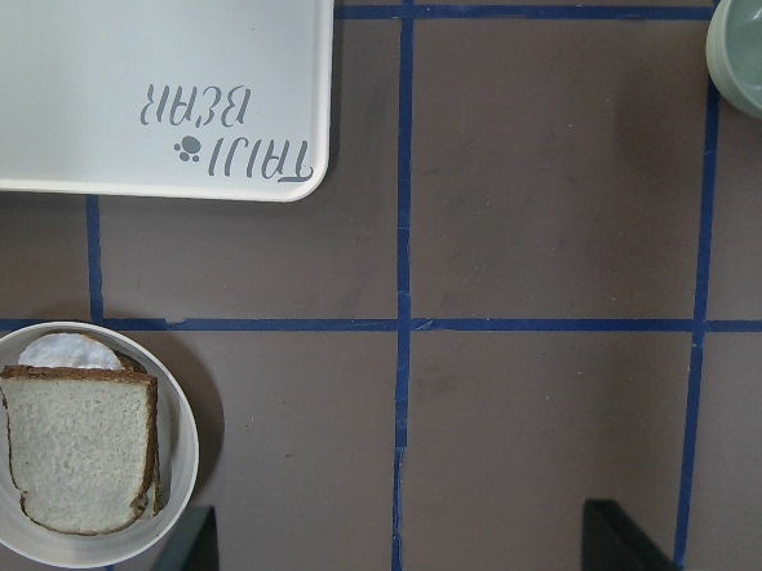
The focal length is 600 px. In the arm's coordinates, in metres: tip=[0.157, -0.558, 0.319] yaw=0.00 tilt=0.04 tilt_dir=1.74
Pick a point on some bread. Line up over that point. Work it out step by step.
Bread: at (80, 423)
Spot straight below the gripper: (370, 348)
Error right in the image ≈ -0.219 m
Error up in the image ≈ -0.047 m
Image right, in the arm's axes = (cos(yaw), sin(yaw)) = (cos(0.00), sin(0.00)) = (1.000, 0.000)
Image up, in the arm's axes = (-sin(yaw), cos(yaw)) = (0.000, 1.000)
Move = error right · image right + error up · image up = -0.219 · (1.000, 0.000) + (-0.047) · (0.000, 1.000) = (-0.219, -0.047) m
New position = tip + move = (0.157, -0.558) + (-0.219, -0.047) = (-0.062, -0.605) m
Distance to move = √((-0.219)² + (-0.047)²) = 0.224 m
Lined up already (within 0.02 m)? 0.224 ≥ 0.02, so no
